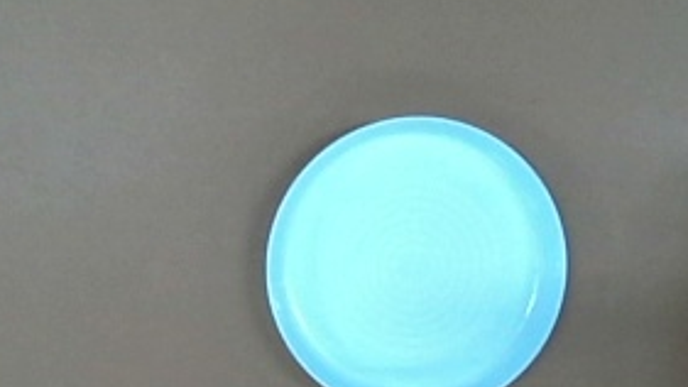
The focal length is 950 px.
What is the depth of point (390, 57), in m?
0.59
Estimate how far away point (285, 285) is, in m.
0.59
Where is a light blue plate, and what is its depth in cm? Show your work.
Position in the image: (417, 241)
Edges: (310, 374), (523, 161)
Span in the image = √((523 − 310)² + (374 − 161)²) = 301 px
Real span ≈ 18.6 cm
Distance from the camera = focal length × real span ÷ span in the image = 950 × 18.6 ÷ 301 = 58.7 cm
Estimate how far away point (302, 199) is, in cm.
58.7
